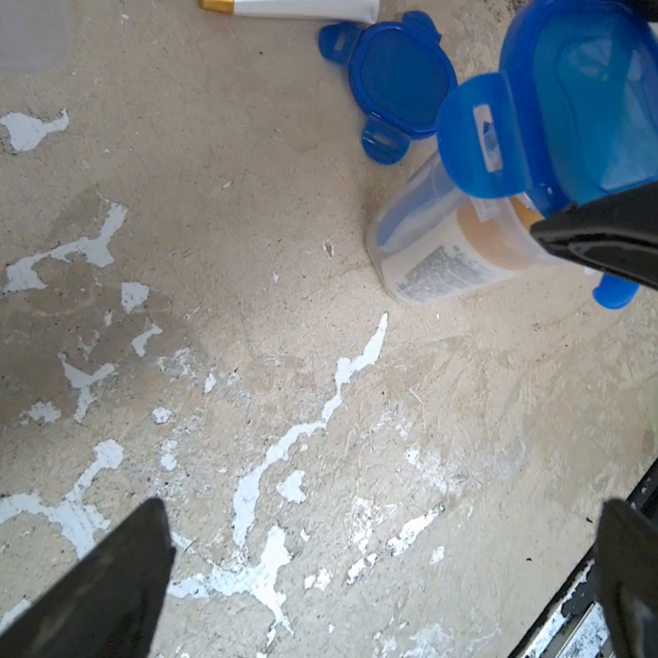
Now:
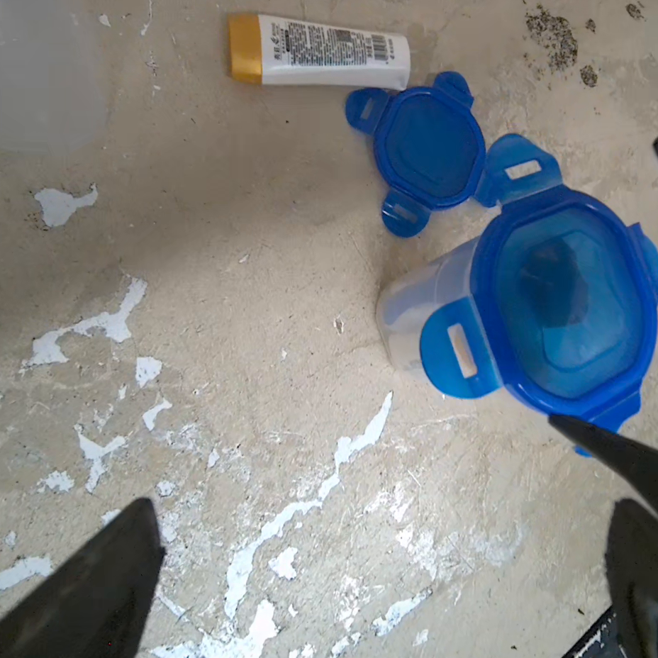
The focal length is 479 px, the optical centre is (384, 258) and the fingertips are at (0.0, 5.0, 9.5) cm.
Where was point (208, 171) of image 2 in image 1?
[184, 98]
